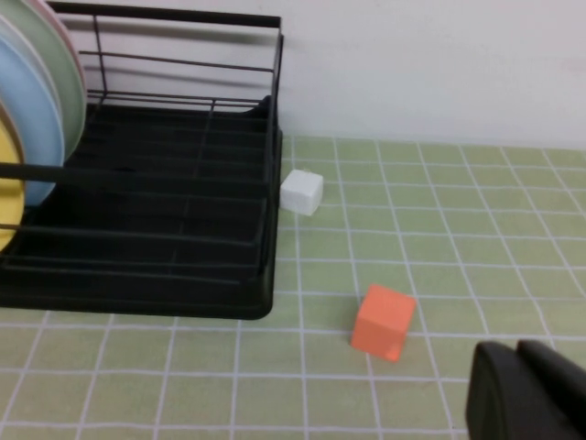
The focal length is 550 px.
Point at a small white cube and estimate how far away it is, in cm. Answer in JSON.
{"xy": [301, 192], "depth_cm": 56.1}
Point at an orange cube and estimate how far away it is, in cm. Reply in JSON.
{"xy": [384, 322], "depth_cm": 41.4}
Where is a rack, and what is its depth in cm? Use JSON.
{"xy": [165, 15], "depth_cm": 62.1}
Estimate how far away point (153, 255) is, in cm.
50.1
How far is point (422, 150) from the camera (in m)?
0.698
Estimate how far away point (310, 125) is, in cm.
72.2
